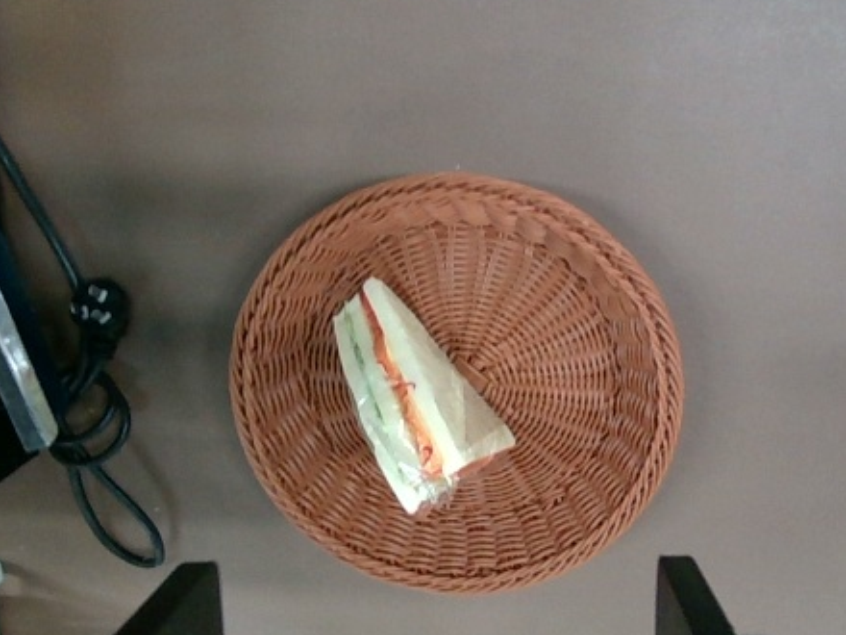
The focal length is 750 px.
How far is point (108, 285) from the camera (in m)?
0.50
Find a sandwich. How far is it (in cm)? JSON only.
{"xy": [429, 426], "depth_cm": 42.9}
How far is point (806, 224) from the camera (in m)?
0.50
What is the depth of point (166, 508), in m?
0.57
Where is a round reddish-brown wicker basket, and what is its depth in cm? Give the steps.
Position in the image: (541, 308)
Edge pixels: (231, 382), (681, 382)
Apparent size = 681 - 231 = 450 px
Real size ≈ 29.0 cm
Depth = focal length × real size / apparent size = 750 × 29.0 / 450 = 48.3 cm
